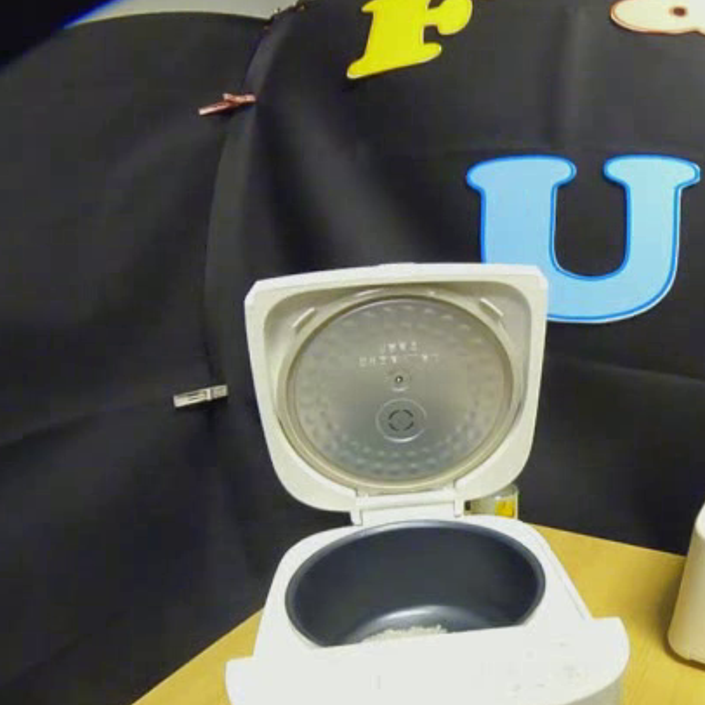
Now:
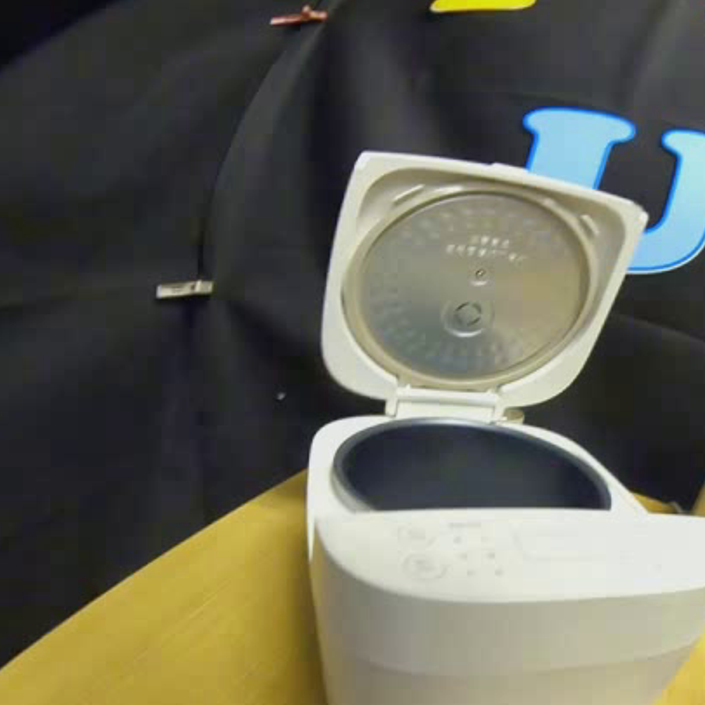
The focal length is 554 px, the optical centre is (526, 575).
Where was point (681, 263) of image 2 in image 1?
[655, 301]
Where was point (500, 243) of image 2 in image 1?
[409, 347]
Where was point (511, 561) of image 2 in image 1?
[370, 694]
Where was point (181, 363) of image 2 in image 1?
[212, 466]
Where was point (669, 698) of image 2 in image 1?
out of view
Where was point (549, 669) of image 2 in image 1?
out of view
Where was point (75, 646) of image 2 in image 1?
out of view
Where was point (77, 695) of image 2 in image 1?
out of view
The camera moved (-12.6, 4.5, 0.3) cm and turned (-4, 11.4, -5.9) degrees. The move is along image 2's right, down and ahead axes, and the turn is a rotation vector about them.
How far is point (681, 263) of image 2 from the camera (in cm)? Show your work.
Match in image 1: (655, 301)
Lens distortion: too large to triangulate
Estimated depth: about 62.8 cm
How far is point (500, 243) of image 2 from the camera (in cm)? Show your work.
Match in image 1: (409, 347)
Lens distortion: too large to triangulate
Estimated depth: about 35.9 cm
